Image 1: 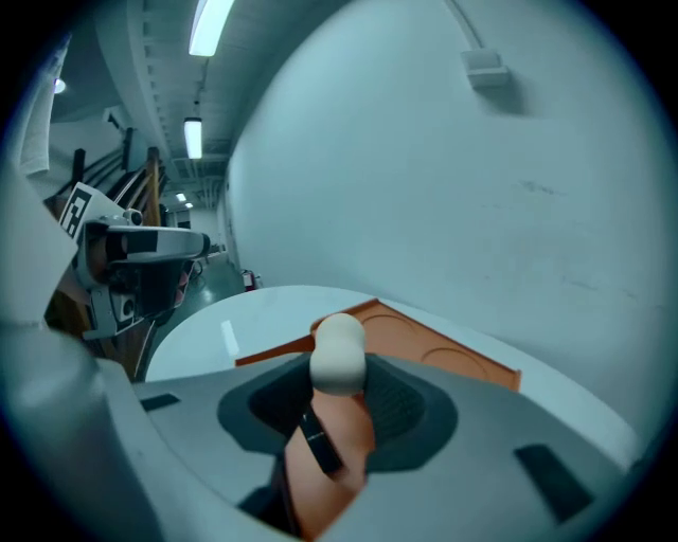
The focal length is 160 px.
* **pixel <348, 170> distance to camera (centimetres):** 46.5
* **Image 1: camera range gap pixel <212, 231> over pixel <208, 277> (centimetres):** 85.3
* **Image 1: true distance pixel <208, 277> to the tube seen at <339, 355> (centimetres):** 340.1
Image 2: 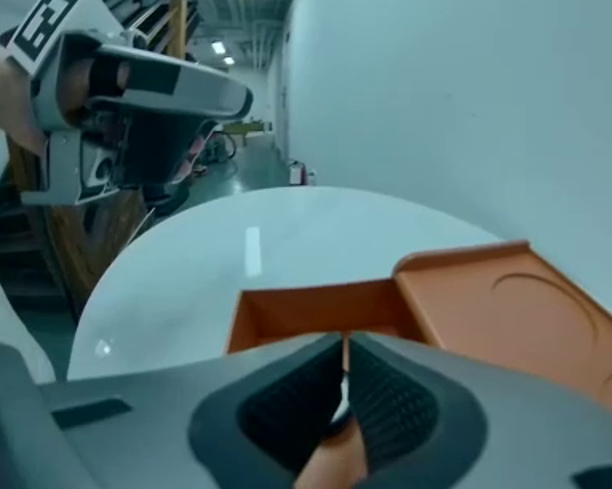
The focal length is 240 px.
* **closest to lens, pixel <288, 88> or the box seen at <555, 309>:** box seen at <555, 309>
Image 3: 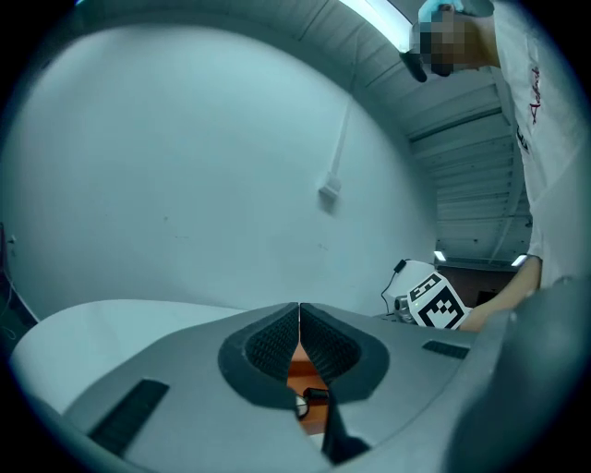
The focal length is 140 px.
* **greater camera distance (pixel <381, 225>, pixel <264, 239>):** pixel <381, 225>
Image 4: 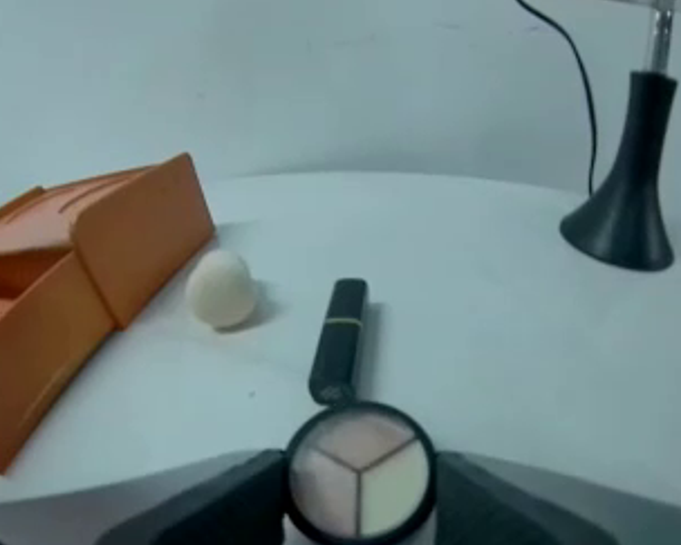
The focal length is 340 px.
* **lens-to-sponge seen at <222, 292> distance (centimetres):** 19.1
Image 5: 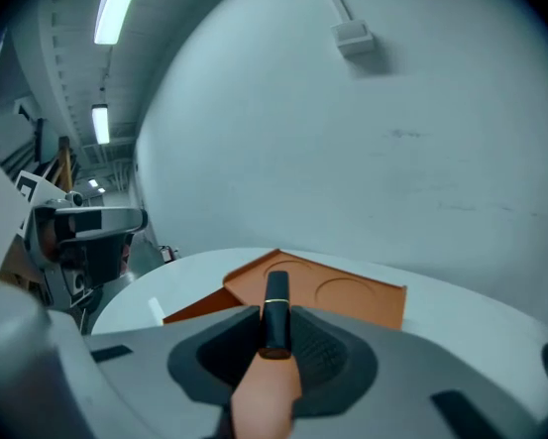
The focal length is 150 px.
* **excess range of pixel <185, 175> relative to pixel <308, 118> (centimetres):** 50.9
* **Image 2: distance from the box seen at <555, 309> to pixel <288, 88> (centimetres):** 276.9
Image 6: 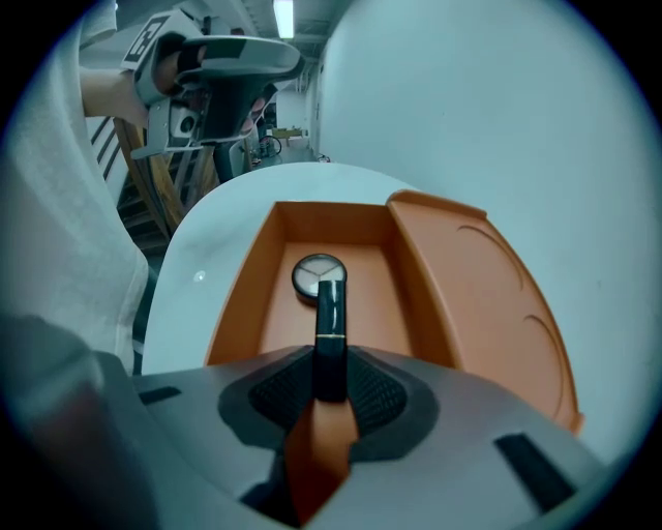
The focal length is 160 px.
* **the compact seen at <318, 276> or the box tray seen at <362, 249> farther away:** box tray
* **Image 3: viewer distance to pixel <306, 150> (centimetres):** 55.6
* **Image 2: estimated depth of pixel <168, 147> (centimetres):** 15.9
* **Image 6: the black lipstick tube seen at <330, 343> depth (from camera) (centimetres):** 10.6
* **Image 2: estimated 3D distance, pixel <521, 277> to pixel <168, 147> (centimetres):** 28.6
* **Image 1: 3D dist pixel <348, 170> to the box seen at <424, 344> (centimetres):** 51.5
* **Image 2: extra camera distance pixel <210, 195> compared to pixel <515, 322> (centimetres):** 212.3
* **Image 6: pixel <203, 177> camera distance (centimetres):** 107.0
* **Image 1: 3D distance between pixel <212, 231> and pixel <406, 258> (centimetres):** 458.0
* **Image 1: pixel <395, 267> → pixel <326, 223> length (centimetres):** 31.9
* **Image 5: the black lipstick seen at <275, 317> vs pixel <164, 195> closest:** black lipstick seen at <275, 317>
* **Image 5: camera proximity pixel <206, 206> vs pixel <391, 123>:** pixel <391, 123>
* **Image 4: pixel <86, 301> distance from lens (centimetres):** 19.0
